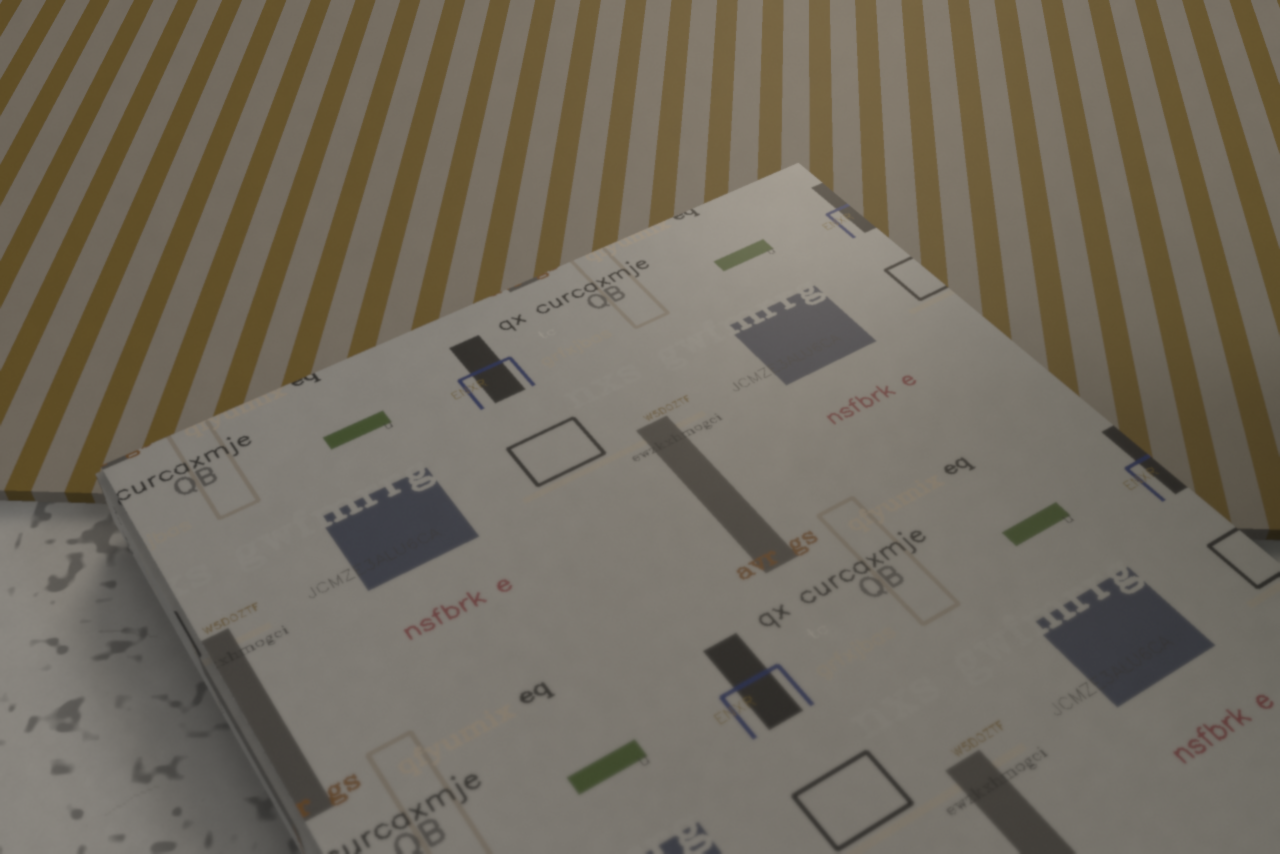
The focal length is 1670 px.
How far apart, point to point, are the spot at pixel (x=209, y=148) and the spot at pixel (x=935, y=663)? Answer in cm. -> About 16.5 cm, straight-line.
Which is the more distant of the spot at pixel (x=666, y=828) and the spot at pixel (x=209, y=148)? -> Probably the spot at pixel (x=209, y=148).
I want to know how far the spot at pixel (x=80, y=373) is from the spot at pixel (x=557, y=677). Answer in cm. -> 10.1 cm
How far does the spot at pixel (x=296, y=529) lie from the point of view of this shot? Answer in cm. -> It's about 21.7 cm away.
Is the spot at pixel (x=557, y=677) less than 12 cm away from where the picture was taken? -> No
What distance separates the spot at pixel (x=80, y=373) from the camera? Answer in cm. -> It's 25.5 cm away.
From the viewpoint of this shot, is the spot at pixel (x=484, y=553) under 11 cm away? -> No
